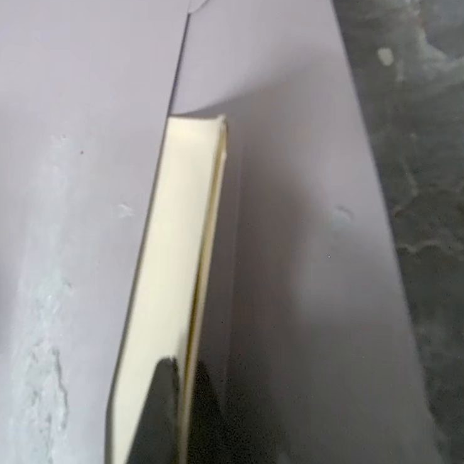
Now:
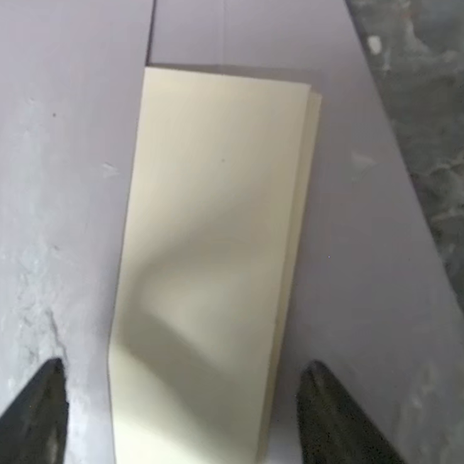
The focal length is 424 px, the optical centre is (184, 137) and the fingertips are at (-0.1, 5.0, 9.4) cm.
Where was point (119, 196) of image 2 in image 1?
[133, 238]
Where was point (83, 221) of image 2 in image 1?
[96, 260]
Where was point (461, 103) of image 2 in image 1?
out of view
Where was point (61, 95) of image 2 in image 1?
[90, 134]
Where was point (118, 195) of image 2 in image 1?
[132, 237]
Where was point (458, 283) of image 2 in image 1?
out of view
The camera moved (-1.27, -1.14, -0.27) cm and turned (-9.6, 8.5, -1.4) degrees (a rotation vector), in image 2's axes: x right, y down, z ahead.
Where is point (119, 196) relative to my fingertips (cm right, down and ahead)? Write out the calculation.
In image 1: (133, 238)
Lens distortion: small
With the camera's turn undone = (133, 238) rotated by (9.6, -8.5, 1.4) degrees = (68, 165)
Shift in x = 68 - 119 = -51 px
Pixels from centre = 68 - 184 = -116 px
Depth = (focal length × move right - pixels from centre × move ahead) / shift = (424 × (-1.27) - (-116) × (-0.27)) / (-51) = (-538.48 - 31.32) / (-51) = -569.8 / (-51) = 11.2 cm
Right of the camera = (x - centre x) × depth / focal length = (119 - 184) × 11.2 / 424 = -1.7 cm
Down from the camera = (y - centre y) × depth / focal length = (196 - 137) × 11.2 / 424 = 1.6 cm
From the fingertips = (right, down, depth) - fingertips = (-1.7, 1.6, 11.2) - (-0.1, 5.0, 9.4) = (-1.6, -3.4, 1.8) cm
Between the fingers? no
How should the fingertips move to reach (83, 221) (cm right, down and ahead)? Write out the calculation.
In image 1: (96, 260)
Lens distortion: small
With the camera's turn undone = (96, 260) rotated by (9.6, -8.5, 1.4) degrees = (30, 186)
Shift in x = 30 - 83 = -53 px
Pixels from centre = 30 - 184 = -154 px
Depth = (focal length × move right - pixels from centre × move ahead) / shift = (424 × (-1.27) - (-154) × (-0.27)) / (-53) = (-538.48 - 41.58) / (-53) = -580.06 / (-53) = 10.9 cm
Right of the camera ≈ -2.6 cm
Down from the camera ≈ 2.0 cm
From the fingertips = (right, down, depth) - fingertips = (-2.6, 2.0, 10.9) - (-0.1, 5.0, 9.4) = (-2.5, -3.0, 1.5) cm
Between the fingers? no
